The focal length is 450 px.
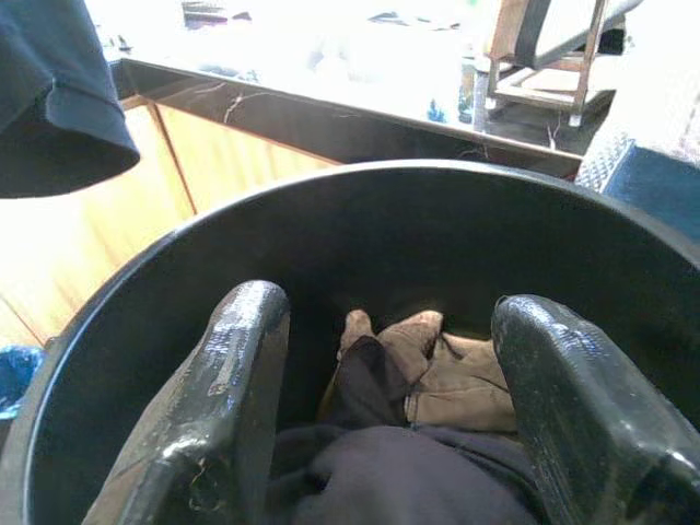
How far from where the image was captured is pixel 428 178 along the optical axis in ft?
0.987

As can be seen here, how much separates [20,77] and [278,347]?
20.5 centimetres

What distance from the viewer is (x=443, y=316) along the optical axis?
0.370 m

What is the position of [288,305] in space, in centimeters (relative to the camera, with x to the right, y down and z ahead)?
(-1.5, 1.0, 9.9)

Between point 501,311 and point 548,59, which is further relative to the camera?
point 548,59

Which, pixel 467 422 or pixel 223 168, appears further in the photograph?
pixel 223 168

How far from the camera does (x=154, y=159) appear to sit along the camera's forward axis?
125.4 cm

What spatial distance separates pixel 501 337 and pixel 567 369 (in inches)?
1.27

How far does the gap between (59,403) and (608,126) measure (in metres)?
0.415

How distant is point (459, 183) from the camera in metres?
0.295

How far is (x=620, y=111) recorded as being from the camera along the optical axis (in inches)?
13.41

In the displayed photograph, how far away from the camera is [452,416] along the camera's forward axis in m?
0.310

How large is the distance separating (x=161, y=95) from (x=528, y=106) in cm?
92.7

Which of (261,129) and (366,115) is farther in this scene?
(261,129)

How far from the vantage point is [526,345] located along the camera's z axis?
0.086m

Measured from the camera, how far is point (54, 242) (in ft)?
3.770

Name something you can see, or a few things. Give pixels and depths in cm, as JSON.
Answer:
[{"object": "dark garment", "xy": [406, 481], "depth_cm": 16.2}]

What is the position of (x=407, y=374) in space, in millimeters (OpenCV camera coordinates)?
(41, 86, 337)
